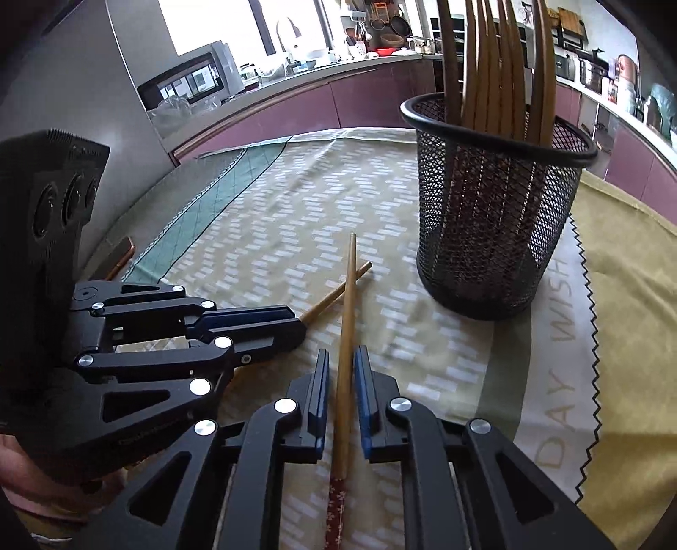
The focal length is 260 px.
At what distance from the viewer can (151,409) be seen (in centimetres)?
5.9

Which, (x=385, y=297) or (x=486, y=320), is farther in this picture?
(x=385, y=297)

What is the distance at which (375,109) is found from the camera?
118.1 cm

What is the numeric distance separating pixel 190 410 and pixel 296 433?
0.119ft

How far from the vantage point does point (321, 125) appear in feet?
2.950

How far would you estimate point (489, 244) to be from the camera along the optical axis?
94 mm

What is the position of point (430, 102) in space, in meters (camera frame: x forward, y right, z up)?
(0.100, 0.046, 0.097)

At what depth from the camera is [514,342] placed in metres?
0.112

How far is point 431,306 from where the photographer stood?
139mm

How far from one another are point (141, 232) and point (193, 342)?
33.2 cm

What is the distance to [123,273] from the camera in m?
0.250

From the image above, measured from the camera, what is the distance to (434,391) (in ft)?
0.362

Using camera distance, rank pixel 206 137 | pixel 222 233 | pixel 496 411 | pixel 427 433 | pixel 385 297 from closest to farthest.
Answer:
pixel 427 433, pixel 496 411, pixel 385 297, pixel 222 233, pixel 206 137

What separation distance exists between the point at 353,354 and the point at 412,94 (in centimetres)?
216.7

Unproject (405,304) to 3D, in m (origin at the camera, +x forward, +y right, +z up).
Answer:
(0.144, 0.037, -0.007)

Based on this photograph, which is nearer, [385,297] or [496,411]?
[496,411]

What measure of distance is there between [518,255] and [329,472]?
0.127 m
